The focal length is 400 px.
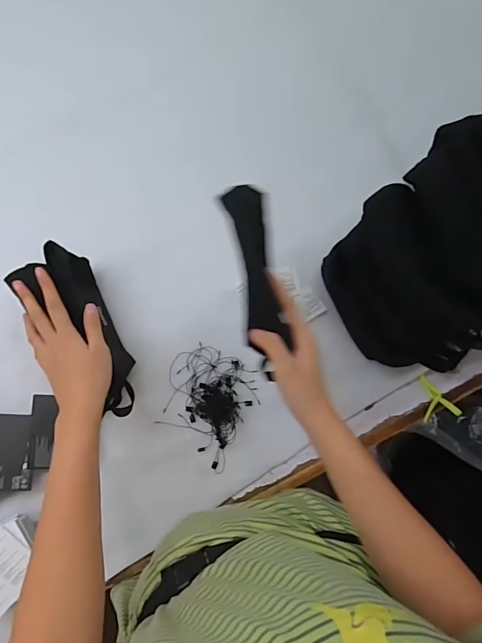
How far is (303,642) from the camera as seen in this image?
8.80 inches

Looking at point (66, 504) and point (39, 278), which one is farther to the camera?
point (39, 278)

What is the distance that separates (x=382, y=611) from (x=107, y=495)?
409 millimetres

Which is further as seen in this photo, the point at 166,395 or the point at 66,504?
the point at 166,395

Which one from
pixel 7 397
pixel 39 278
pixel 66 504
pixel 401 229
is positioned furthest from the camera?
pixel 7 397

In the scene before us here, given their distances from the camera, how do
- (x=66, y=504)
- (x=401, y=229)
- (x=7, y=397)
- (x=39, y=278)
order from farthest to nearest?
(x=7, y=397) > (x=401, y=229) > (x=39, y=278) > (x=66, y=504)

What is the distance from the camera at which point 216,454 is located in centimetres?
54.4

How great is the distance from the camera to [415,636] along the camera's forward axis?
0.722 feet

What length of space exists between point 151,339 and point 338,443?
290mm

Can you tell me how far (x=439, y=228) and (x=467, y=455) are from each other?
36.0cm

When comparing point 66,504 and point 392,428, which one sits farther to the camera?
point 392,428

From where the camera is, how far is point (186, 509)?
540mm

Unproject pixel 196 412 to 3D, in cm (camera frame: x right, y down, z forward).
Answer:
(-6.3, 12.7, 54.5)

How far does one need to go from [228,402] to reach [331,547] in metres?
0.222

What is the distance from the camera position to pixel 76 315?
1.478 feet

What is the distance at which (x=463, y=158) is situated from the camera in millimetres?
447

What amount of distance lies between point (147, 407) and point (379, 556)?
1.078 feet

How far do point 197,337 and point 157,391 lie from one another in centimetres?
9.4

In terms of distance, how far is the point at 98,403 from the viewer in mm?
408

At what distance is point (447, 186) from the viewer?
45.3 centimetres

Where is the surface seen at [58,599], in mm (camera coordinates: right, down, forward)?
(-149, 228, 307)

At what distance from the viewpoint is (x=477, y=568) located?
108.7 cm

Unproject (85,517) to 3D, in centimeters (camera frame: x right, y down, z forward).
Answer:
(-14.7, 18.5, 35.8)
